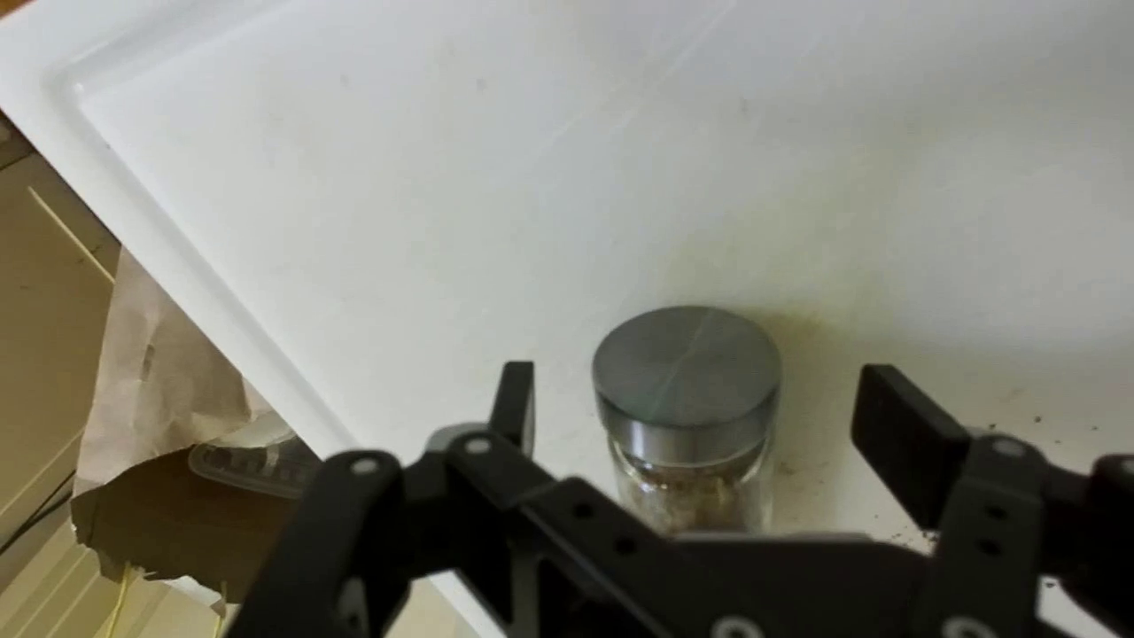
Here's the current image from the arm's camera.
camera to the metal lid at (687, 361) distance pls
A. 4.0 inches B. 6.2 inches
B
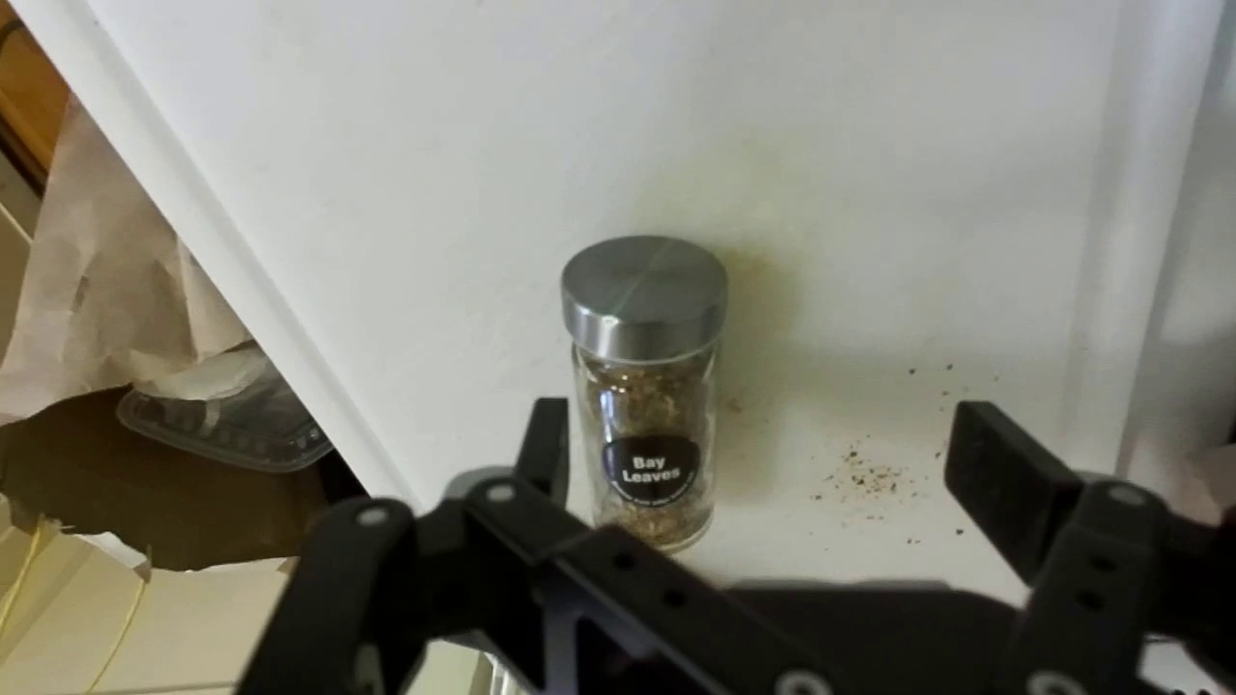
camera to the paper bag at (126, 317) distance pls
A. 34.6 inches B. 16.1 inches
B
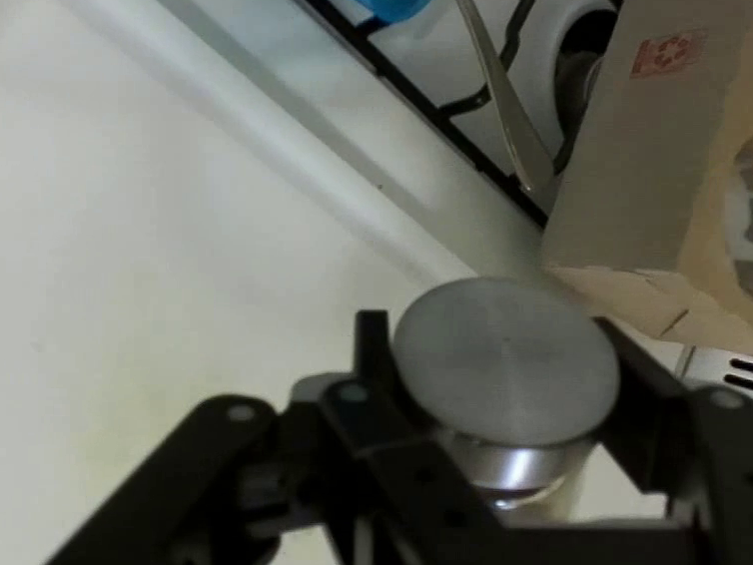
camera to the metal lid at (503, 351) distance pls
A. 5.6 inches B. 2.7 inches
A
